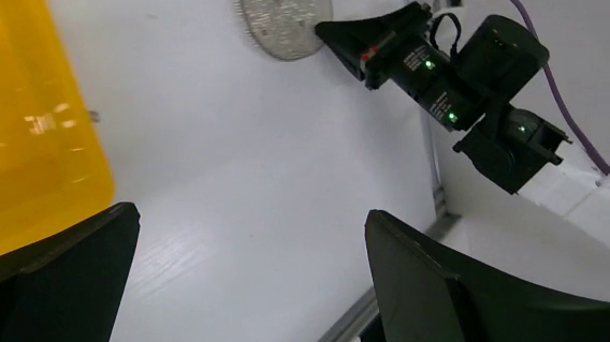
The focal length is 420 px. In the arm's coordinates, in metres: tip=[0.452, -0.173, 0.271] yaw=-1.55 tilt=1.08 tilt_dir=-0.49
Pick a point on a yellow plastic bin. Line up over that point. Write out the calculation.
Yellow plastic bin: pixel (16, 169)
Where the gripper would land: (48, 186)
Error right in the image: about -0.023 m
Error up in the image: about 0.013 m
Image right, in the arm's axes = (cos(yaw), sin(yaw)) = (cos(-1.55), sin(-1.55)) = (0.021, -1.000)
Image up, in the arm's axes = (-sin(yaw), cos(yaw)) = (1.000, 0.021)
Move = error right * image right + error up * image up = -0.023 * (0.021, -1.000) + 0.013 * (1.000, 0.021) = (0.013, 0.023) m
Goal = tip + move = (0.452, -0.173) + (0.013, 0.023) = (0.465, -0.150) m
Distance to move = sqrt(0.013^2 + 0.023^2) = 0.026 m
Lined up already (within 0.02 m)? 0.026 >= 0.02, so no
